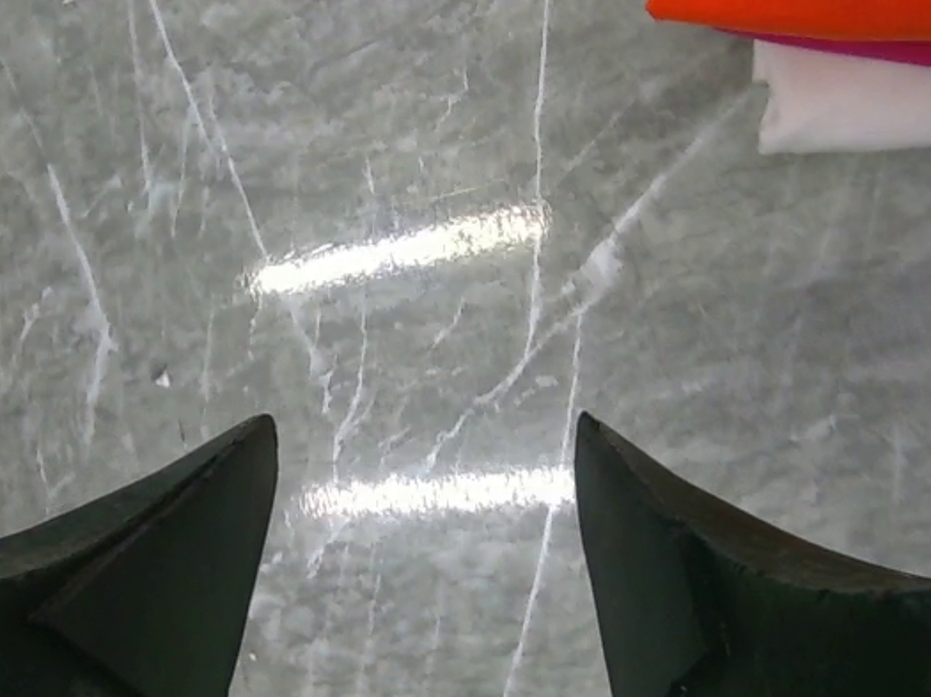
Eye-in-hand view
* **the cloth located at x=832, y=101 separation from fingertips:** 0.176 metres
